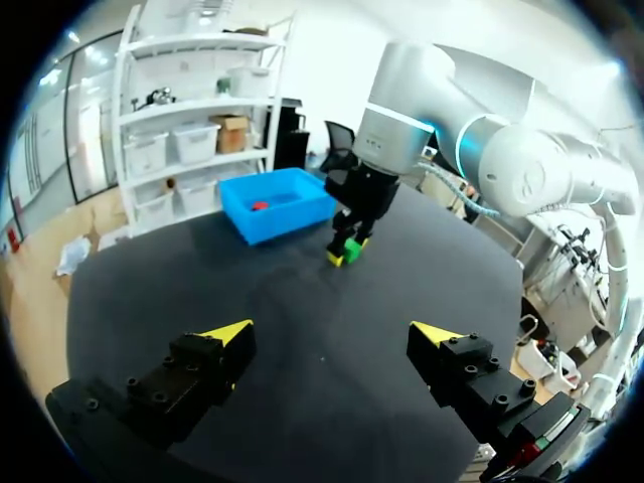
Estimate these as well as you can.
**Question:** How much further away from here is the blue box at (276, 220) than the spot at (221, 290)? Answer in mm.
**Answer:** That's about 103 mm.

**Question:** How much further away from here is the spot at (175, 221) than the spot at (233, 230)? Answer in mm.
**Answer:** That's about 799 mm.

**Question:** How much further away from here is the spot at (379, 265) than the spot at (317, 278)? Answer in mm.
**Answer:** That's about 63 mm.

**Question:** Say the depth of the spot at (417, 129). Answer in mm.
**Answer:** I'd say 212 mm.

**Question:** Is the spot at (263, 222) more distant from the camera than 160 mm?
**Answer:** Yes

**Question:** If you stretched a string from the blue box at (276, 220) straight to the spot at (379, 265), how long would it be? Answer in mm.
**Answer:** Around 220 mm.

